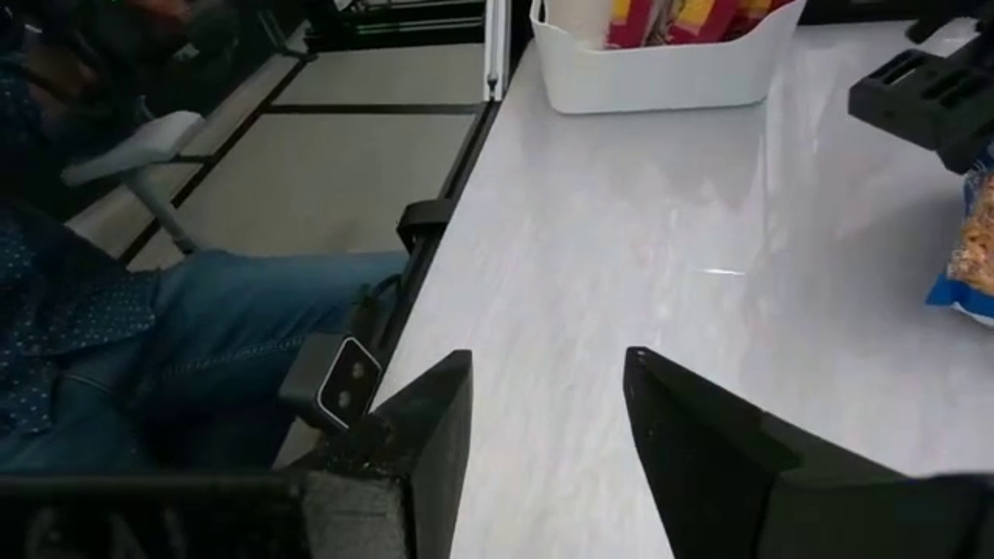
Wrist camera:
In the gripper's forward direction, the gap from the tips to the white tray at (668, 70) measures 31.4 cm.
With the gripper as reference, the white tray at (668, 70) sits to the right.
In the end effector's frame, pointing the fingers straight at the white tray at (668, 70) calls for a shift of 11.6 cm right and 7.3 cm up.
